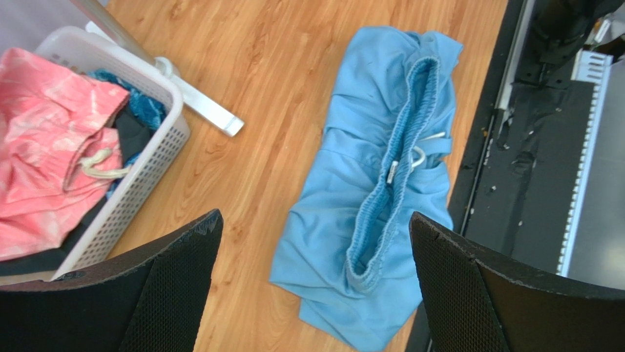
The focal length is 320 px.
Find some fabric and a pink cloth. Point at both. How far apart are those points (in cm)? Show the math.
Fabric: pixel (328, 257), depth: about 40.4 cm
Pink cloth: pixel (59, 105), depth: about 45.5 cm
Offset in the image plane: about 43.9 cm
Depth offset = 45.5 - 40.4 = 5.1 cm
Distance = sqrt(offset in the image plane^2 + depth offset^2) = sqrt(43.9^2 + 5.1^2) = 44.2 cm
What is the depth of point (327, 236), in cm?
41.2
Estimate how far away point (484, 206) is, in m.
0.432
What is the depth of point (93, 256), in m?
0.435
